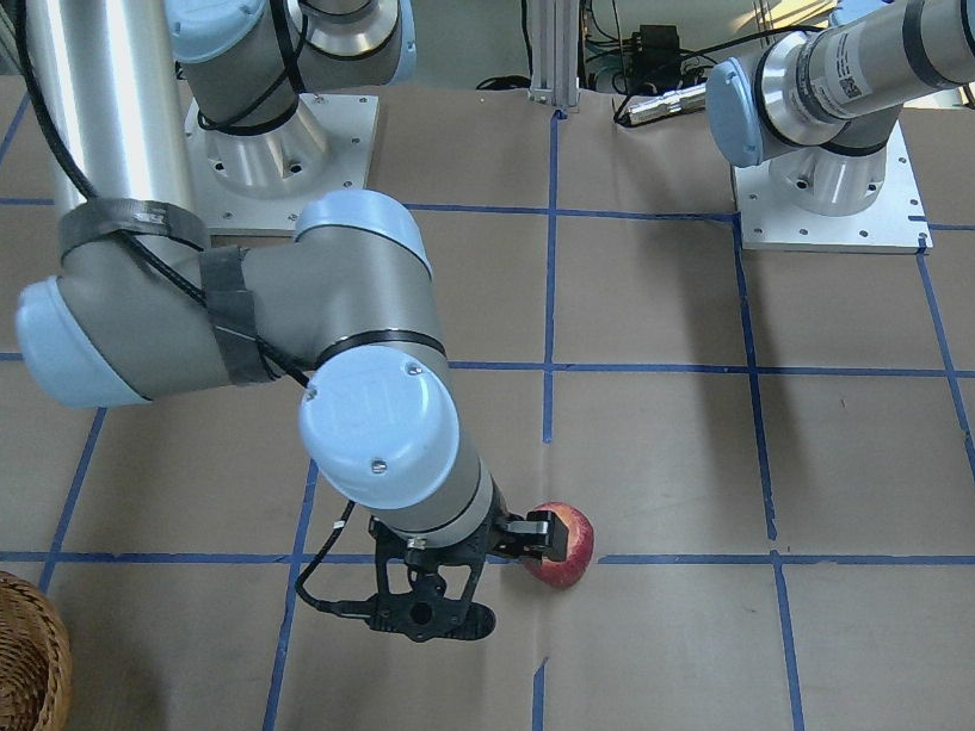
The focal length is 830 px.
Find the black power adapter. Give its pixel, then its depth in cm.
(654, 55), 222.0 cm
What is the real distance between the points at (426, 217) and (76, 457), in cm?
49.0
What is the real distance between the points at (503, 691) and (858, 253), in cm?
70.6
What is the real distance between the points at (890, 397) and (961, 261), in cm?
25.0
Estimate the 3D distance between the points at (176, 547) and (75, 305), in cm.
45.5
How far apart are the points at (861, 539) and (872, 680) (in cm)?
14.7
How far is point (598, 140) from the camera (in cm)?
116.1
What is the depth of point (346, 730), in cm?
76.4
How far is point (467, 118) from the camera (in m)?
1.166
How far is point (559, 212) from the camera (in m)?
1.093
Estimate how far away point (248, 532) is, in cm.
85.3
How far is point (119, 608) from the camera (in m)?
0.804
